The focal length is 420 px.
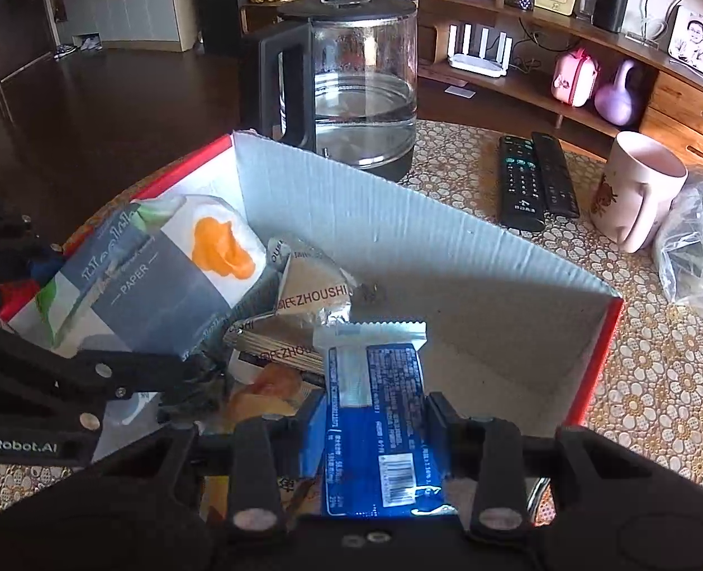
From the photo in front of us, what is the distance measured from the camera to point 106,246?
15.3 cm

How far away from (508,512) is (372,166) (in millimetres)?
367

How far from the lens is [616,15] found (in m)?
1.089

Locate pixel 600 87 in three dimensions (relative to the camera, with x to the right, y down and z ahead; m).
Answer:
(0.904, -0.751, 1.215)

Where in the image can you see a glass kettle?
(355, 78)

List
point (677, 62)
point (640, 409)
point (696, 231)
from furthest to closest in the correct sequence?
point (677, 62) > point (696, 231) > point (640, 409)

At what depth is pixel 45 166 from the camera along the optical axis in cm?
160.9

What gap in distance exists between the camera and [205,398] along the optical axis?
9.61 inches

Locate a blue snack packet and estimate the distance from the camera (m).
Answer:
(375,419), 0.136 m

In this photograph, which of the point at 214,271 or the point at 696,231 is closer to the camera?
the point at 214,271

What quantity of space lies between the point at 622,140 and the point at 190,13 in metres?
2.884

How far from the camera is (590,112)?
1.277 meters

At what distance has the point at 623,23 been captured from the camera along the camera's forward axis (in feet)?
3.756

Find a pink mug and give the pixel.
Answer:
[640, 190]

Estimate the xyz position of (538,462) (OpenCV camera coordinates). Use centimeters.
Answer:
(4.1, 3.9, 8.0)

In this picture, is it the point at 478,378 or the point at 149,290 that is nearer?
the point at 149,290

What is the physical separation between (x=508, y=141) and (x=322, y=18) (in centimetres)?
26.9

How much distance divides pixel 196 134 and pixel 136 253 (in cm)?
167.1

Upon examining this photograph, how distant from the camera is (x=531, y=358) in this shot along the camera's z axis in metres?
0.240

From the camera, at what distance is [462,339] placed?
0.272m
